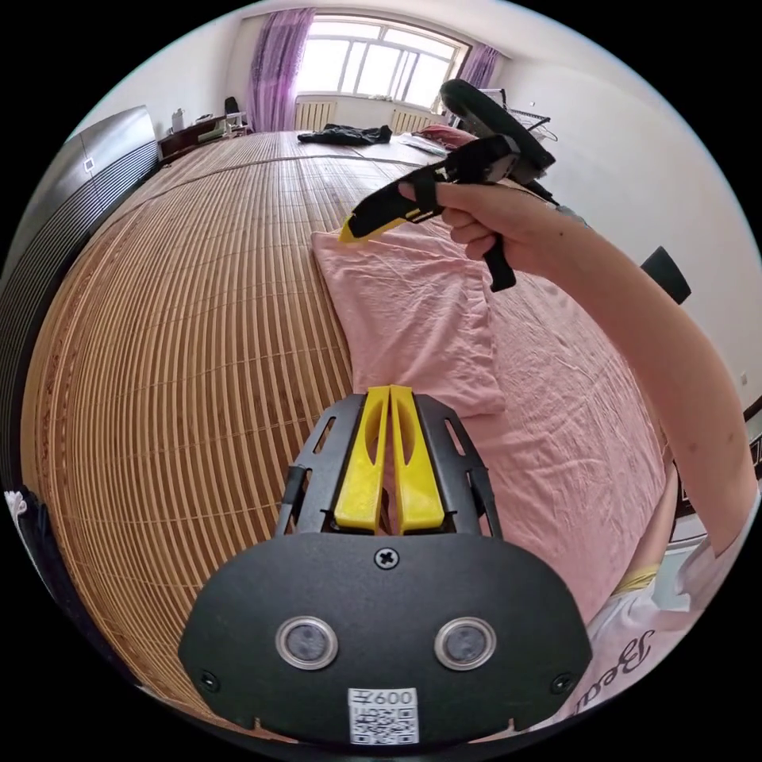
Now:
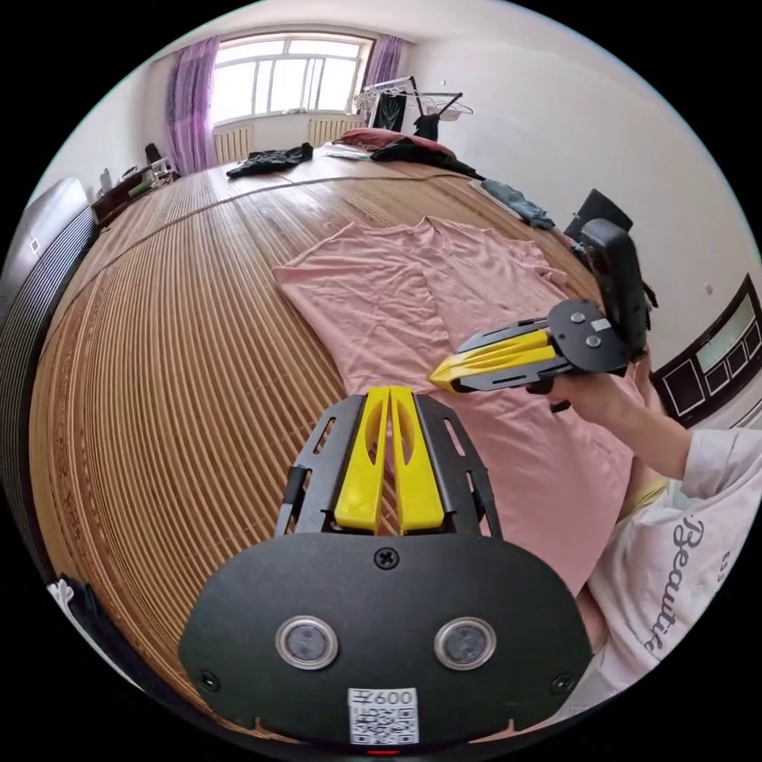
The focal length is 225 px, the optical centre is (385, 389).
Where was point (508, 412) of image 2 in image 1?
[541, 465]
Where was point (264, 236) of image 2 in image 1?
[317, 197]
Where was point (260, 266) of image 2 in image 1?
[302, 226]
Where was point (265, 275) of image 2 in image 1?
[304, 236]
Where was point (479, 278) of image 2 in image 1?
[540, 301]
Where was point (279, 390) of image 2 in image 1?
[278, 366]
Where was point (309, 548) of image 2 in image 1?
on the gripper
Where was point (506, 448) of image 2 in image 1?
[527, 508]
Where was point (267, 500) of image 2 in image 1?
[226, 493]
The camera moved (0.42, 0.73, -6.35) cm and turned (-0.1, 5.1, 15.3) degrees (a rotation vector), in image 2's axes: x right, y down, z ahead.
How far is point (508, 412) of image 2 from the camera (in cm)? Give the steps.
Match in image 1: (541, 465)
Lens distortion: too large to triangulate
Estimated depth ≈ 31.3 cm
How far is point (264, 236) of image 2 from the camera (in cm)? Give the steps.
Match in image 1: (317, 197)
Lens distortion: too large to triangulate
Estimated depth ≈ 38.9 cm
